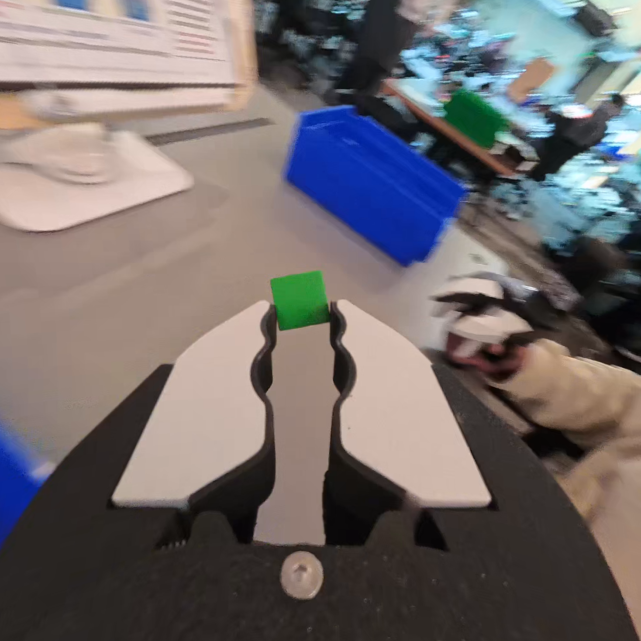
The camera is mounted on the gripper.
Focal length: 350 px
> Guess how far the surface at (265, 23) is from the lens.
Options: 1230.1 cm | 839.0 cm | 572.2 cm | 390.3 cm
390.3 cm
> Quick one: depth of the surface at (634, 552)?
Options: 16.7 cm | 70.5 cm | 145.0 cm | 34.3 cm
34.3 cm
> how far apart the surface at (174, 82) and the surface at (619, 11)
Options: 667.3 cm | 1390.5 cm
667.3 cm
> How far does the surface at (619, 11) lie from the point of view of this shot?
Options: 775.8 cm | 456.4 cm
456.4 cm
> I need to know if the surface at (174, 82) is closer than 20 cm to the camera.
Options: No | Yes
No
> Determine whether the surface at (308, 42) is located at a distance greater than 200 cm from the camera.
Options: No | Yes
Yes
